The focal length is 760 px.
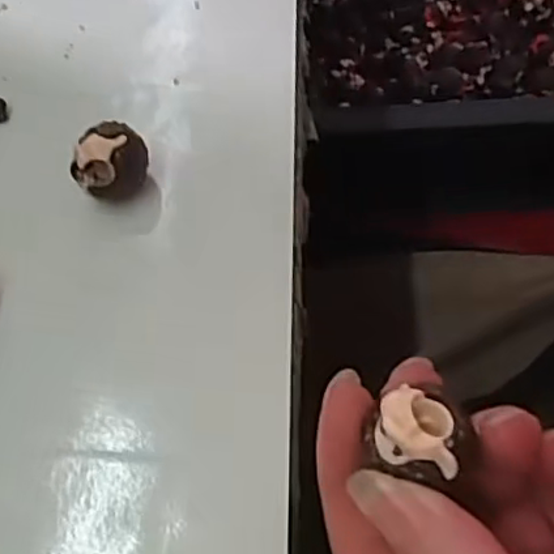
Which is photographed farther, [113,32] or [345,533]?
[113,32]

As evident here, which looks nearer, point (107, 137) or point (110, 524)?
point (110, 524)

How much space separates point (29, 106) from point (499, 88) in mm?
438

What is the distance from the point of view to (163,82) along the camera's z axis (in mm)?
274

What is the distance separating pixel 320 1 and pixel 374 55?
0.069 meters

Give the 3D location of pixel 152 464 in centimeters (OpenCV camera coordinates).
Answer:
(-3.5, 5.1, 21.3)

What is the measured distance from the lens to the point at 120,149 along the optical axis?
0.231m

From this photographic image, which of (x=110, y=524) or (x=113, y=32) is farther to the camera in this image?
(x=113, y=32)

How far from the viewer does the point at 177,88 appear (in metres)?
0.273

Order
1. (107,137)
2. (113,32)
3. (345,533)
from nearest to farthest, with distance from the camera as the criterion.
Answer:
(345,533)
(107,137)
(113,32)

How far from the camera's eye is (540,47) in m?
0.609

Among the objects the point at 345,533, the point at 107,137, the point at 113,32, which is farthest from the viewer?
the point at 113,32

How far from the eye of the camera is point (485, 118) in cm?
48.4

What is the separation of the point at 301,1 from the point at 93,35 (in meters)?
0.088

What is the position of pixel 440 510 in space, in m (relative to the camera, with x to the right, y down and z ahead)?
(0.033, 0.047, 0.166)

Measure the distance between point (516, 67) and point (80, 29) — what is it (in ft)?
1.425

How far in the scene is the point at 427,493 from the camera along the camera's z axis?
0.554ft

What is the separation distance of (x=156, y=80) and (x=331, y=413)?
0.148 m

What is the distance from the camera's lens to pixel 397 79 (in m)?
0.605

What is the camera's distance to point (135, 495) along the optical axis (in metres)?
0.209

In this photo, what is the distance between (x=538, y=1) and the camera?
0.611 meters

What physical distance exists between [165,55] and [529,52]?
43.2 centimetres

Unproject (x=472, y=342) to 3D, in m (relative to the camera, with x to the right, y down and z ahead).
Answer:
(0.106, 0.035, 0.435)
